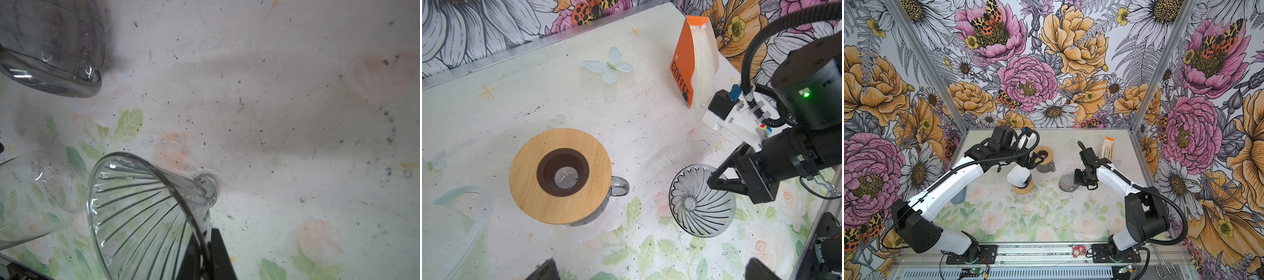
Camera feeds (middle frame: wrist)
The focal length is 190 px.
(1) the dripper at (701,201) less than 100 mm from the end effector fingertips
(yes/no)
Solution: no
